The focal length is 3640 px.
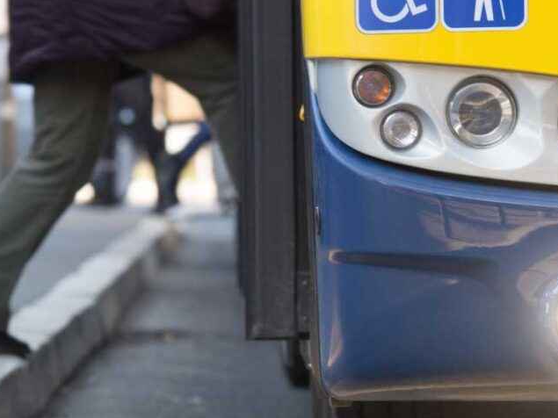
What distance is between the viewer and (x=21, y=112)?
40.4 metres

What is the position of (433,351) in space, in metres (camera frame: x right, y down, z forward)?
(0.26, 0.24, 6.11)

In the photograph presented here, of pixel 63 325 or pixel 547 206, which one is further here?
pixel 63 325

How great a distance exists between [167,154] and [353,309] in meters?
11.3

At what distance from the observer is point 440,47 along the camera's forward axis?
610 centimetres

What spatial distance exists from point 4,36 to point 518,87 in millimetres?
34471

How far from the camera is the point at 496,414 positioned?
8334mm

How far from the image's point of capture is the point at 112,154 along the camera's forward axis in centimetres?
2964

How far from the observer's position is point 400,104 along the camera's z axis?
6140mm

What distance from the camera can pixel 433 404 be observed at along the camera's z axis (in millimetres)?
7030

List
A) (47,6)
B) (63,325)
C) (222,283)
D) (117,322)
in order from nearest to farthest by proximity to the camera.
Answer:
(47,6)
(63,325)
(117,322)
(222,283)

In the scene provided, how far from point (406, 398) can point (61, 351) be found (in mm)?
5091

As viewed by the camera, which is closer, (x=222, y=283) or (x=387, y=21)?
(x=387, y=21)

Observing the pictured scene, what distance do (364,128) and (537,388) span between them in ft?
1.74

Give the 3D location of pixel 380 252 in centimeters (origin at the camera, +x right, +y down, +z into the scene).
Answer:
(17, 7, 609)

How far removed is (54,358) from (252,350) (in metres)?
2.36

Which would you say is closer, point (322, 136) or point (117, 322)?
point (322, 136)

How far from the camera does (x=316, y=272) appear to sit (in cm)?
628

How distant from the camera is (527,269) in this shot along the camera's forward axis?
6046 mm

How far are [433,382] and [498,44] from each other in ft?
1.92

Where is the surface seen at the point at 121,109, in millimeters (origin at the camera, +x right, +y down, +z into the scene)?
(-1242, -787, 28738)

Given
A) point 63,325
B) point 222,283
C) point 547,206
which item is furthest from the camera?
point 222,283

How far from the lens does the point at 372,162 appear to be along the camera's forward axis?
6.14 m
